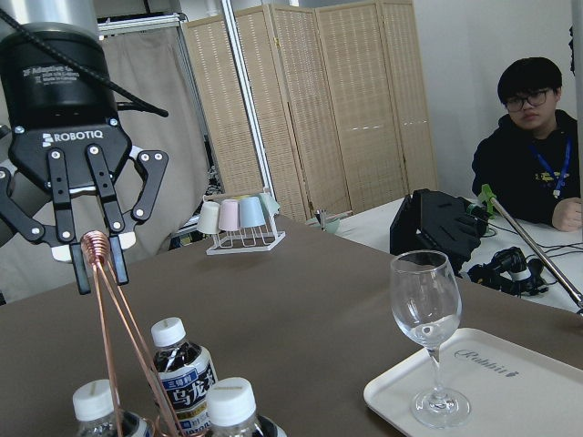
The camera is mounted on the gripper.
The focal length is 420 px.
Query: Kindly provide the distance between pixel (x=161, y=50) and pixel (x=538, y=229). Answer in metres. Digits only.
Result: 1.74
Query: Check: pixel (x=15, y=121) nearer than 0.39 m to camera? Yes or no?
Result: Yes
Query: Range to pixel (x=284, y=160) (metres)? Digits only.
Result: 2.06
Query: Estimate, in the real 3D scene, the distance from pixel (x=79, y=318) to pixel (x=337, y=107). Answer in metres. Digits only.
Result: 1.73
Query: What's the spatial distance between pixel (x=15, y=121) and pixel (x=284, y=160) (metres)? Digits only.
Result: 1.79
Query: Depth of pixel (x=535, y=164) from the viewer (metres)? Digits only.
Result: 1.48
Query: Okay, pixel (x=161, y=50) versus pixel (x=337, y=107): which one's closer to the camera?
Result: pixel (x=161, y=50)
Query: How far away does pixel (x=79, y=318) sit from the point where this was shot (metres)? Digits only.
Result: 1.05
